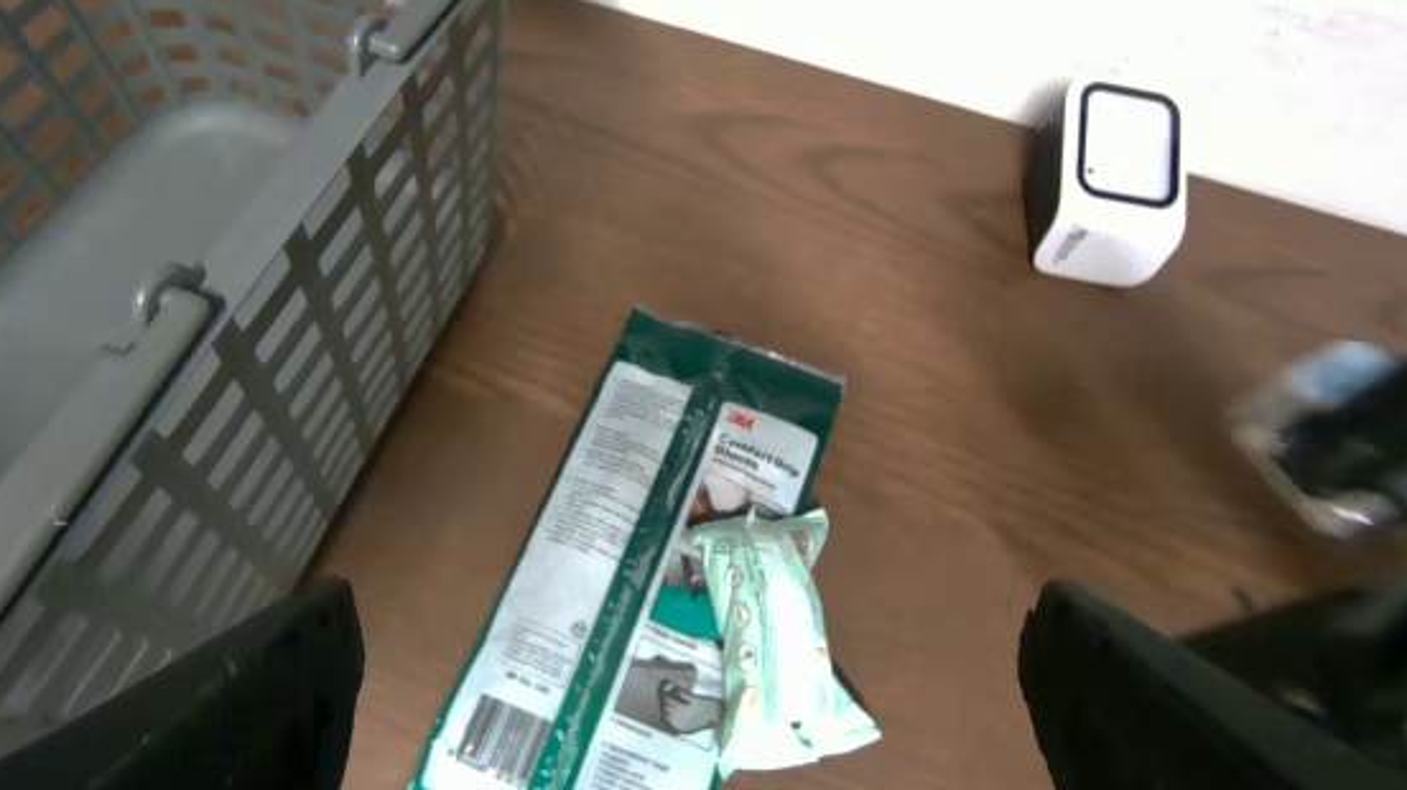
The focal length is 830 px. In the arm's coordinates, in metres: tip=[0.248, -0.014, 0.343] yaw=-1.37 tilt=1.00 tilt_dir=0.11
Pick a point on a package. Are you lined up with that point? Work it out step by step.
Package: at (587, 704)
Spot straight below the gripper: (570, 775)
Gap right in the picture ≈ 0.005 m
Gap up in the picture ≈ 0.031 m
Picture right, in the arm's axes = (cos(yaw), sin(yaw)) = (cos(-1.37), sin(-1.37)) = (0.199, -0.980)
Picture up, in the arm's axes = (-sin(yaw), cos(yaw)) = (0.980, 0.199)
Move = gap right × picture right + gap up × picture up = 0.005 × (0.199, -0.980) + 0.031 × (0.980, 0.199) = (0.031, 0.001) m
New position = tip + move = (0.248, -0.014) + (0.031, 0.001) = (0.279, -0.013) m
Distance to move = √(0.031² + 0.001²) = 0.031 m
Lined up (within 0.02 m)? 0.031 ≥ 0.02, so no
